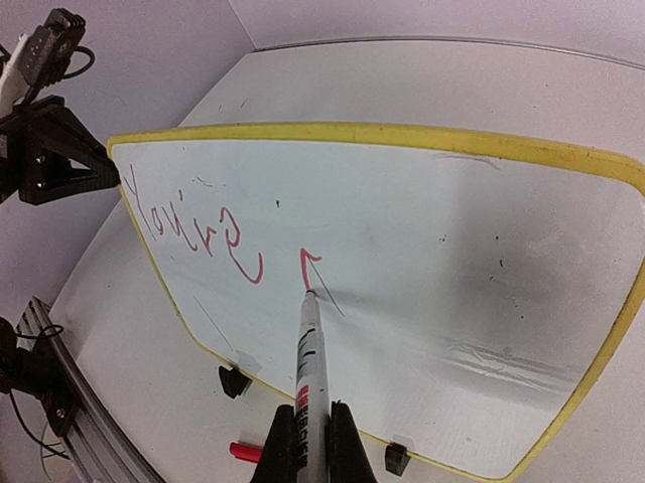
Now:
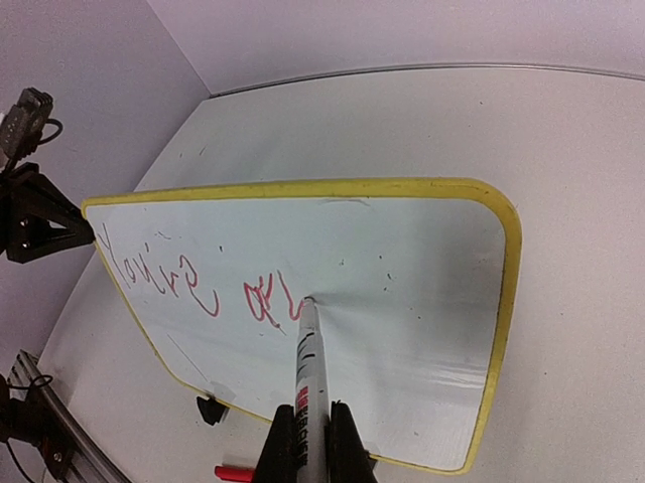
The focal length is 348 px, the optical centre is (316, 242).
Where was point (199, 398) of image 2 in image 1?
[221, 368]
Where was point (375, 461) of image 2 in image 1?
[409, 458]
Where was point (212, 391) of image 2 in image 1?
[236, 361]
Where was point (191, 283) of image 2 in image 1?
[232, 242]
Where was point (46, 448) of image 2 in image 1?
[50, 402]
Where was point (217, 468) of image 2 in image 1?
[232, 445]
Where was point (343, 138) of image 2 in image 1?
[398, 104]
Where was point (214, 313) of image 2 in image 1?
[255, 279]
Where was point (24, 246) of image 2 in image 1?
[39, 185]
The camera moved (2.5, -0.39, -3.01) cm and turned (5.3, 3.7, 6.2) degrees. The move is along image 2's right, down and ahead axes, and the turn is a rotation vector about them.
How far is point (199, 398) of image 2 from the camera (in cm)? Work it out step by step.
Same point in image 1: (221, 368)
Lens distortion: too large to triangulate
Depth: about 29.5 cm
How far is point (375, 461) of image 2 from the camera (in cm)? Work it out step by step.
Same point in image 1: (409, 458)
Lens distortion: too large to triangulate
Depth: about 23.7 cm
